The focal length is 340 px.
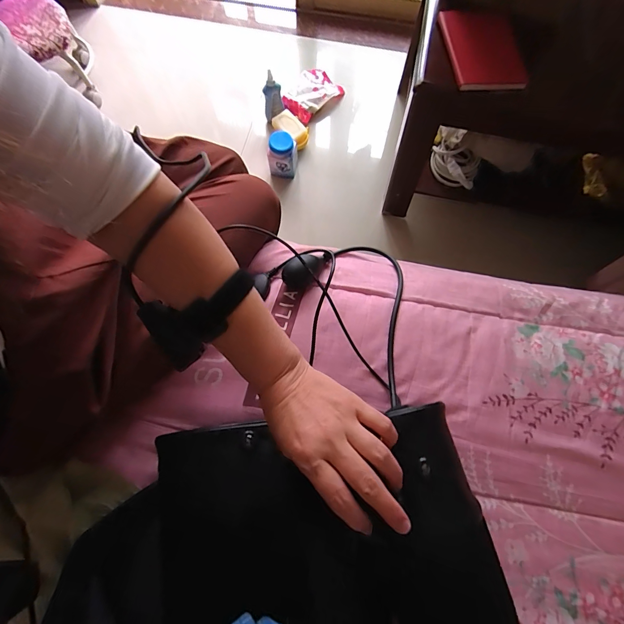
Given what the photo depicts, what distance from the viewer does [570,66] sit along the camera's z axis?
0.746 meters

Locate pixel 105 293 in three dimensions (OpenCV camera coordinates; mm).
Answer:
(-215, -19, 357)

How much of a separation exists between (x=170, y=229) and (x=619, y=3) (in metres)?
1.386

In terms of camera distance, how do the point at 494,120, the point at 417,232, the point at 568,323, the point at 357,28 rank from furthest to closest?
the point at 357,28
the point at 417,232
the point at 494,120
the point at 568,323

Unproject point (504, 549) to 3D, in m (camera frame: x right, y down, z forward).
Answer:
(0.228, 0.282, 0.407)

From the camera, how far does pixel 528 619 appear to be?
385mm

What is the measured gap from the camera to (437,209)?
3.497ft

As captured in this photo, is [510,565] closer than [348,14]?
Yes

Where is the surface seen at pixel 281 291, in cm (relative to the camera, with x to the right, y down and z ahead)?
(-4.5, -3.0, 50.7)

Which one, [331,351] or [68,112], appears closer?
[68,112]

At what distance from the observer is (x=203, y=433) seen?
0.371 m

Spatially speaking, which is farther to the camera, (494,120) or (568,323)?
(494,120)

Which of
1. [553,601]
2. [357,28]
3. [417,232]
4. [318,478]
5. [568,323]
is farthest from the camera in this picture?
[357,28]

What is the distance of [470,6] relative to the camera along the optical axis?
741 mm

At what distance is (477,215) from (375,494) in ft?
3.272

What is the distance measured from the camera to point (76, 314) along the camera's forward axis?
329mm

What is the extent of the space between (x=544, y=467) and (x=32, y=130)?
58.6cm

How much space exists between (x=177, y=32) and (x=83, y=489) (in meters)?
1.859

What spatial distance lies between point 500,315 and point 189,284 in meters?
0.439

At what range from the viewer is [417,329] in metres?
0.484

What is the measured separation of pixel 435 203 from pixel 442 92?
358 mm

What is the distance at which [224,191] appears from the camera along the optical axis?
0.507 metres

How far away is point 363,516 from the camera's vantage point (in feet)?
0.910
